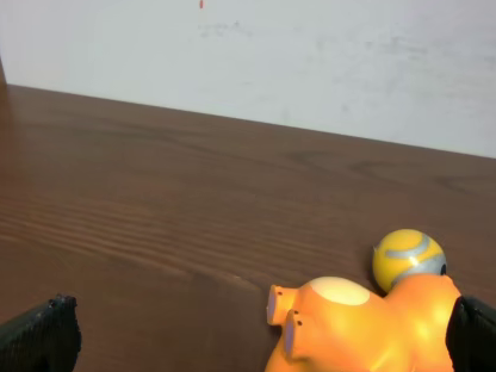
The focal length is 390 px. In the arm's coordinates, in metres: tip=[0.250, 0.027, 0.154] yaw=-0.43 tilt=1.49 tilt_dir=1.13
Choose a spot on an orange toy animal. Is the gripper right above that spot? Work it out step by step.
Orange toy animal: at (357, 335)
Where the gripper would land: below the picture
Offset right in the picture ≈ 0.068 m
Offset up in the picture ≈ 0.079 m
Picture right, in the arm's axes = (cos(yaw), sin(yaw)) = (cos(-0.43), sin(-0.43)) = (0.909, -0.417)
Picture up, in the arm's axes = (-sin(yaw), cos(yaw)) = (0.417, 0.909)
Move = offset right * picture right + offset up * picture up = 0.068 * (0.909, -0.417) + 0.079 * (0.417, 0.909) = (0.095, 0.043) m
Goal = tip + move = (0.250, 0.027) + (0.095, 0.043) = (0.345, 0.070) m
Distance to move = sqrt(0.095^2 + 0.043^2) = 0.104 m
Lined up (within 0.02 m)? 0.104 >= 0.02, so no
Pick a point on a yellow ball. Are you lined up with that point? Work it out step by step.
Yellow ball: at (410, 255)
Where the gripper would land: below the picture
Offset right in the picture ≈ 0.131 m
Offset up in the picture ≈ 0.162 m
Picture right, in the arm's axes = (cos(yaw), sin(yaw)) = (cos(-0.43), sin(-0.43)) = (0.909, -0.417)
Picture up, in the arm's axes = (-sin(yaw), cos(yaw)) = (0.417, 0.909)
Move = offset right * picture right + offset up * picture up = 0.131 * (0.909, -0.417) + 0.162 * (0.417, 0.909) = (0.187, 0.093) m
Goal = tip + move = (0.250, 0.027) + (0.187, 0.093) = (0.437, 0.120) m
Distance to move = sqrt(0.187^2 + 0.093^2) = 0.209 m
Lined up (within 0.02 m)? 0.209 >= 0.02, so no
